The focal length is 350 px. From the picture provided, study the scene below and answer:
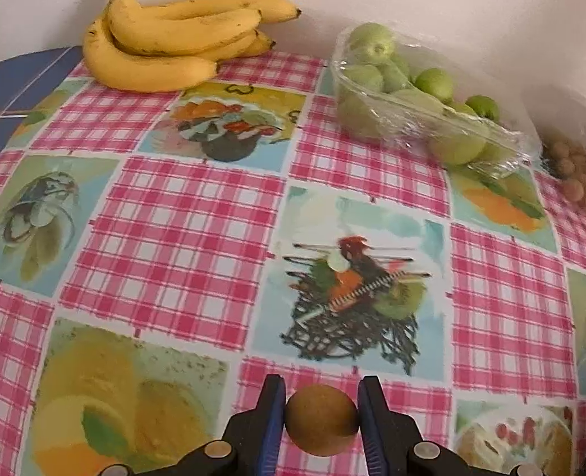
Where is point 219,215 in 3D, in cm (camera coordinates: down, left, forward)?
(-1.5, 4.7, 21.9)

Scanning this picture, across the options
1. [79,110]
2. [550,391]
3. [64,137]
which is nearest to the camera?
[550,391]

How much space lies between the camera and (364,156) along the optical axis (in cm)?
26.2

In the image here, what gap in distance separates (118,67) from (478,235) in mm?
350

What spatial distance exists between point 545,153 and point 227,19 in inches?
14.86

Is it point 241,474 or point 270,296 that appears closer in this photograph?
point 241,474

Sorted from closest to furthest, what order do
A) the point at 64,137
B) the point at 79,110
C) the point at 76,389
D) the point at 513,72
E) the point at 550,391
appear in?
the point at 76,389 → the point at 550,391 → the point at 64,137 → the point at 79,110 → the point at 513,72

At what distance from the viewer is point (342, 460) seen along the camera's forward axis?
147mm

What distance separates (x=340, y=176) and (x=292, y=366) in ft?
0.455

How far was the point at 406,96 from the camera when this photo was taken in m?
0.228

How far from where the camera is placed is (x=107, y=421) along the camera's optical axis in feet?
0.473

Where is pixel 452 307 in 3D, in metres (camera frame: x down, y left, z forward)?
(0.043, -0.103, 0.202)

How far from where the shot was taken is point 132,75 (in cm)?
27.3

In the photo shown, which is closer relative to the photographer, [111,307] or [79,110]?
[111,307]

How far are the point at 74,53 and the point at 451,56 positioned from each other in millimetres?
465

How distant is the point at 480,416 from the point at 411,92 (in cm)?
22.7

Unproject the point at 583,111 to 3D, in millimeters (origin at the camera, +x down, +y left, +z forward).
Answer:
(-177, -347, 293)

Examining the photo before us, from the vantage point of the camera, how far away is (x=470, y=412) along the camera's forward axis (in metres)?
0.165

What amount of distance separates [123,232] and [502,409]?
0.268m

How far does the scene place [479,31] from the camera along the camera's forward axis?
0.285 metres

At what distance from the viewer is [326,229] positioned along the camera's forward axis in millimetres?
222

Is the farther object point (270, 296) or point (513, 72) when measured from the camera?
point (513, 72)

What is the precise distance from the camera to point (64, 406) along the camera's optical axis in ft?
0.472
